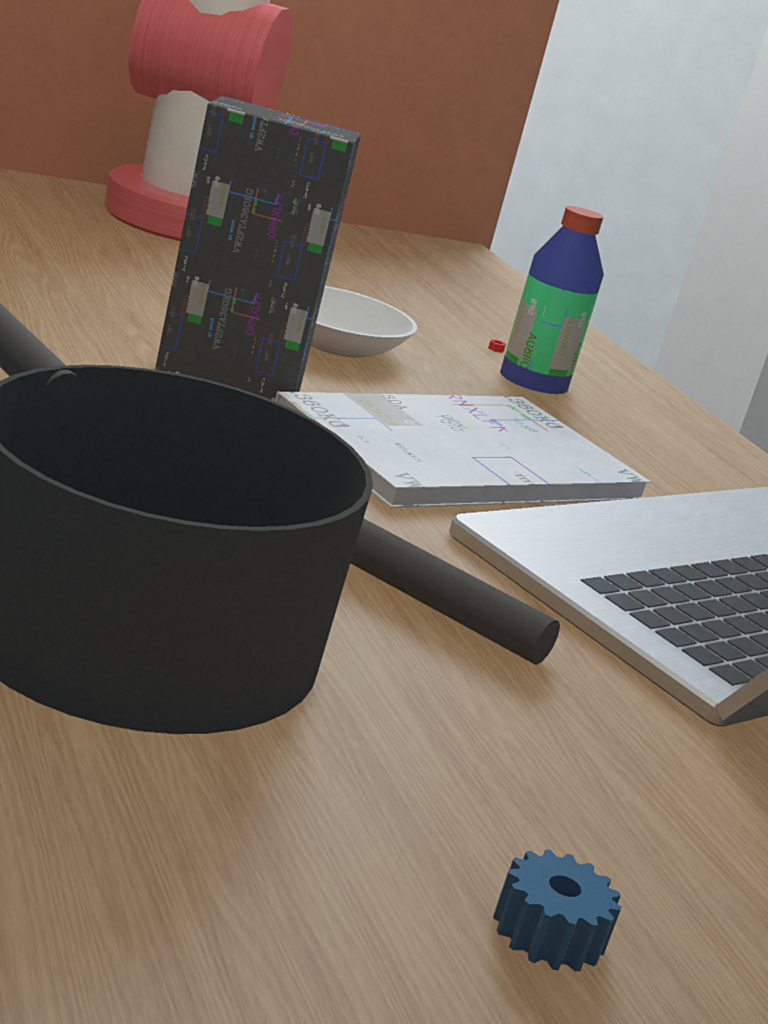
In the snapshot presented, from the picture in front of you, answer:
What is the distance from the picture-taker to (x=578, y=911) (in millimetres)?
543

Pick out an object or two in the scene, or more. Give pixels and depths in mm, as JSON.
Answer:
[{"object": "book", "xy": [468, 450], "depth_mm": 982}, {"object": "box", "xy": [256, 247], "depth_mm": 973}]

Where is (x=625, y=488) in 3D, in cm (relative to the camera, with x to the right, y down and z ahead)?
(15.9, -1.5, 100.6)

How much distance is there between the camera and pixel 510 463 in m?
0.979

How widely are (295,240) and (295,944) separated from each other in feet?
1.803

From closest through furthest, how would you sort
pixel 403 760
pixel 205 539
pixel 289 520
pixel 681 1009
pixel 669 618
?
pixel 681 1009, pixel 205 539, pixel 403 760, pixel 289 520, pixel 669 618

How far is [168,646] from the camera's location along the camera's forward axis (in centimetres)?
60.2

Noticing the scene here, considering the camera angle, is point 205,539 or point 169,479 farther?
point 169,479

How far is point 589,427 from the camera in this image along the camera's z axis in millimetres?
1135

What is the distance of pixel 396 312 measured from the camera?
119.2 cm

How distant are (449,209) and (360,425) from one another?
0.682 m

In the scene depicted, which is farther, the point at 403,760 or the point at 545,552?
the point at 545,552

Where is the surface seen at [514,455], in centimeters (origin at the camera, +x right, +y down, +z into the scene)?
(8.5, -3.7, 99.5)

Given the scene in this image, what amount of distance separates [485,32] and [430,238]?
212 millimetres

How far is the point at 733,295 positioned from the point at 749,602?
114.0 cm

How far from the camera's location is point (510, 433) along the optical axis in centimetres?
103.4

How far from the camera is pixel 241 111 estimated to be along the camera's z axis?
94.4 centimetres

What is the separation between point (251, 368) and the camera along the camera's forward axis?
100.2 centimetres
